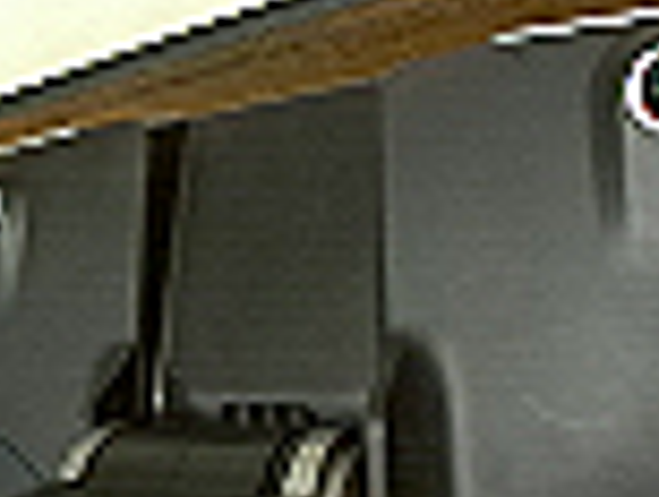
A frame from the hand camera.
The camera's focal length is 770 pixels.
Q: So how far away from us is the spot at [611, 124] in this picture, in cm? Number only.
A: 45.7
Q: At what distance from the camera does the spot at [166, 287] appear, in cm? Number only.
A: 59.0
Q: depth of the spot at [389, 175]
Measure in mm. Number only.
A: 500
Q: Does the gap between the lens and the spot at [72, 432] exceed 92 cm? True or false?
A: False.
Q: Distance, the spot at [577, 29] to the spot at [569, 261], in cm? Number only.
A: 13.8
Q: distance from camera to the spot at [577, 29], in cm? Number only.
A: 47.0
